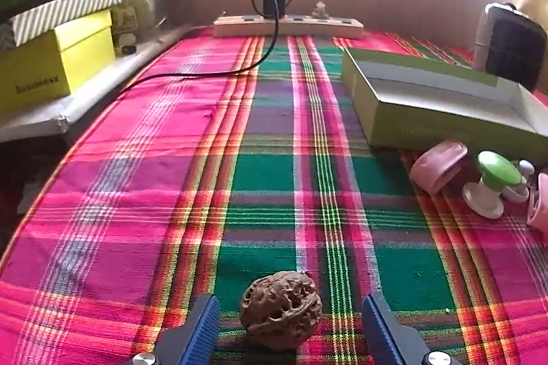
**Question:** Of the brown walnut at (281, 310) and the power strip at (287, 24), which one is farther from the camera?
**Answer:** the power strip

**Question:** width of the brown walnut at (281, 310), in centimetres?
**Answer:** 3.0 cm

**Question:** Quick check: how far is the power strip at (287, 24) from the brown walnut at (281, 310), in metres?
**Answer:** 0.485 m

